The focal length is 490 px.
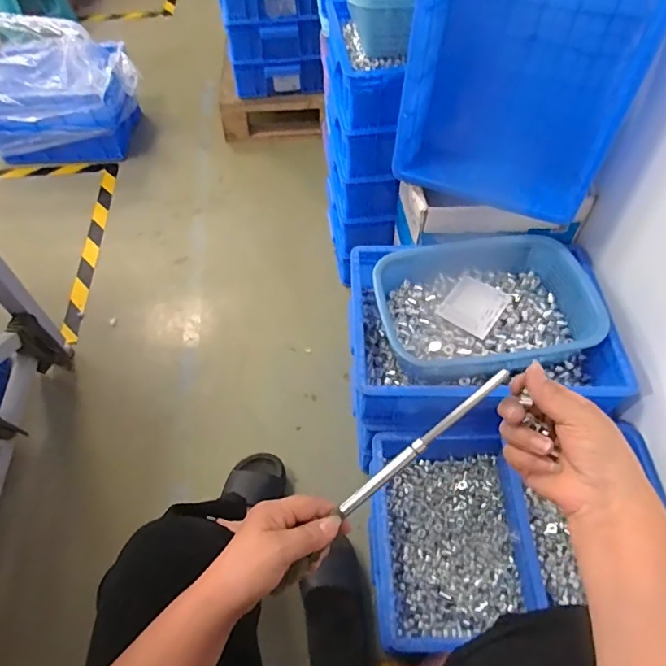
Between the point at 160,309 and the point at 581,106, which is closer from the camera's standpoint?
the point at 581,106

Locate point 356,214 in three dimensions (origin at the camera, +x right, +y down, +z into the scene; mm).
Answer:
(50, -258, 1092)

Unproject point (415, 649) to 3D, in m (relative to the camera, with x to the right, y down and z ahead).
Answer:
(0.105, 0.404, 0.601)

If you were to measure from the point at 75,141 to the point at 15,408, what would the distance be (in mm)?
938

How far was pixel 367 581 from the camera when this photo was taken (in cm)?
78.6

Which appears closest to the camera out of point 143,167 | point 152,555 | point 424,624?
point 152,555

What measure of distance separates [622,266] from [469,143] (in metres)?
0.328

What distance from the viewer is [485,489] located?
798mm

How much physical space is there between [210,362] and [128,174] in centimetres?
77.4

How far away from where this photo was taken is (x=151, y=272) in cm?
126.2

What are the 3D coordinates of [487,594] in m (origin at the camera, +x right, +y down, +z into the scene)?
(0.222, 0.379, 0.690)

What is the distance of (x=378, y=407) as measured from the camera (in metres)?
0.784

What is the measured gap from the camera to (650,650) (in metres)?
0.303

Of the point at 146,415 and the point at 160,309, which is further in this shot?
the point at 160,309

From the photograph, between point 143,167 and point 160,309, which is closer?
point 160,309

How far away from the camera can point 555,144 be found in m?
0.826

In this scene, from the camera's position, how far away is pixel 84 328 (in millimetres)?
1161

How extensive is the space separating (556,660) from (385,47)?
0.897m

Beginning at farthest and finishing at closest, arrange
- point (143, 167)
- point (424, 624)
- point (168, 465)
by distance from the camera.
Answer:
point (143, 167), point (168, 465), point (424, 624)

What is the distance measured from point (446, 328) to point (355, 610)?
47.5 centimetres

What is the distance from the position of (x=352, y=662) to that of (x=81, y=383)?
0.788m

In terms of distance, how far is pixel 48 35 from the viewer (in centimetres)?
144.1

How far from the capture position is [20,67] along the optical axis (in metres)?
1.354
